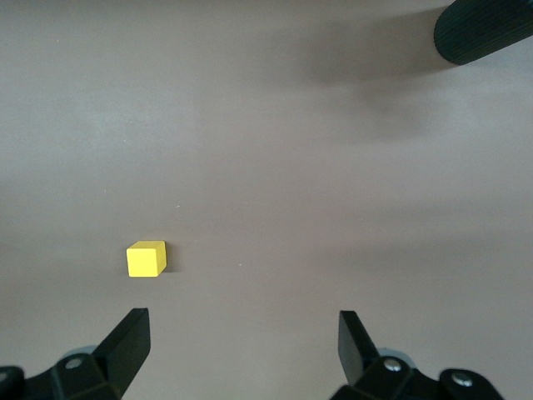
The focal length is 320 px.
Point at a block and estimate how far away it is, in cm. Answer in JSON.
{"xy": [146, 254], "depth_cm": 52.8}
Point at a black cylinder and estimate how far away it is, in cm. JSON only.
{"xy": [472, 28], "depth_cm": 41.5}
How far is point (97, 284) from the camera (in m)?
0.593
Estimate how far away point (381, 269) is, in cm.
58.1
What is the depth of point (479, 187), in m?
0.556
